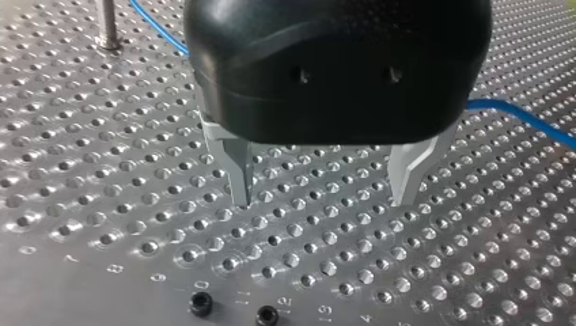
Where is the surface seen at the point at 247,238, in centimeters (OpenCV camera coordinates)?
(-2.4, 3.3, 21.8)

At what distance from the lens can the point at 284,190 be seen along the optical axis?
251 mm

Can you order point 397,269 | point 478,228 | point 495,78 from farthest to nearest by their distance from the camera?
point 495,78
point 478,228
point 397,269

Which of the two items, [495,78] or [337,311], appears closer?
[337,311]

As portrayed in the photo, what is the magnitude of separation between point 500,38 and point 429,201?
33.3 cm

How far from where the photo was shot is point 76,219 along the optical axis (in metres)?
0.205

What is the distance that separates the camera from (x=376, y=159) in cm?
28.6

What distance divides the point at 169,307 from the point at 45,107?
6.20 inches

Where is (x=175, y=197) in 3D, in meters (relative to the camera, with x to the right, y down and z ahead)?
(-0.064, 0.012, 0.228)

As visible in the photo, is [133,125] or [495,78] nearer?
[133,125]

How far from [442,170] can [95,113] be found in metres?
0.236

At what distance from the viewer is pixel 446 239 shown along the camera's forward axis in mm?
246

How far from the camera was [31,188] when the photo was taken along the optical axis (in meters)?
0.213

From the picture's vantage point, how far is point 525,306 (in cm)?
22.4

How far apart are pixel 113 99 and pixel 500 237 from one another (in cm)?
26.5

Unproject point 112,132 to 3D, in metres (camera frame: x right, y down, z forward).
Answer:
(-0.110, -0.027, 0.253)

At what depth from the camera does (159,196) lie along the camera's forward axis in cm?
22.6

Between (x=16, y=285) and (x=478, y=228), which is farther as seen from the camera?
(x=478, y=228)

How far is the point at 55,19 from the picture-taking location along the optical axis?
1.070ft

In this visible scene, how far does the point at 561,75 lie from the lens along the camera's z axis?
45.8cm

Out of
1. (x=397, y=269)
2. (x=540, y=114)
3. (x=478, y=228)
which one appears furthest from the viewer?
(x=540, y=114)

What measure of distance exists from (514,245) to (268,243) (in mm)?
154

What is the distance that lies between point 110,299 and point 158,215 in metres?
0.050
